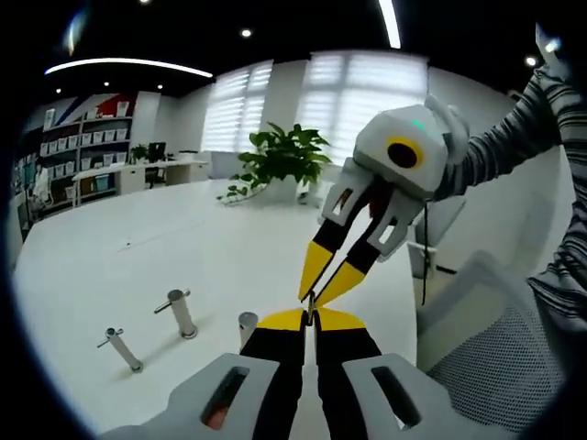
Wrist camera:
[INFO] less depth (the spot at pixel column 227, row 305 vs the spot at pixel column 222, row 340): The spot at pixel column 222, row 340.
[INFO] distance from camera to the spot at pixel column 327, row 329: 3.2 in.
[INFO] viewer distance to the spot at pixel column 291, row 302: 11.2 in.
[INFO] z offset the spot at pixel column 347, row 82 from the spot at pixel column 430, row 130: 78.7 in.
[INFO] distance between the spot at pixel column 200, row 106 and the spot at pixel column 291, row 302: 195.6 in.
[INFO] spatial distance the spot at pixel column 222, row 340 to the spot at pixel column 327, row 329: 7.1 in.
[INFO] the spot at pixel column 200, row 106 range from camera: 137.0 in.
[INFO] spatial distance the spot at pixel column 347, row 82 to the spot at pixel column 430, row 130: 109.2 in.
